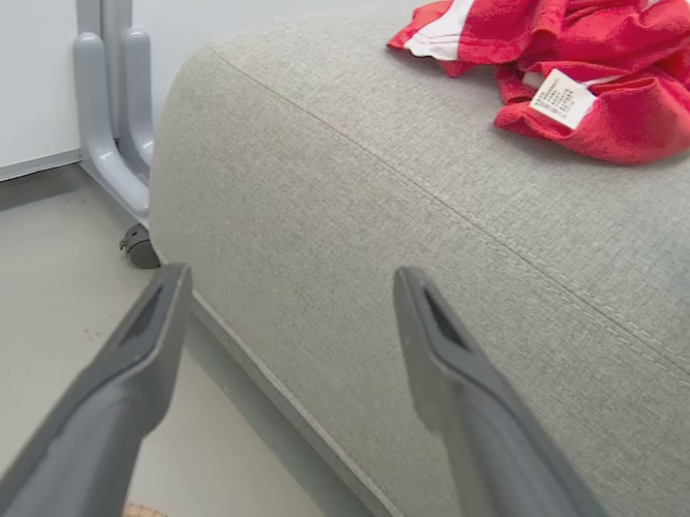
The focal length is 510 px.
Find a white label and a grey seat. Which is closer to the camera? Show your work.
White label: at (562, 101), depth ≈ 29.7 cm
Grey seat: at (668, 290), depth ≈ 25.4 cm
Compare the depths: 25.4 < 29.7
Closer: grey seat
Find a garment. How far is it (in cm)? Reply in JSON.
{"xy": [580, 0], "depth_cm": 32.4}
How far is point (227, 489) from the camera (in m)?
0.473
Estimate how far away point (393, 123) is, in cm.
33.8
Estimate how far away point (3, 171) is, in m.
0.641
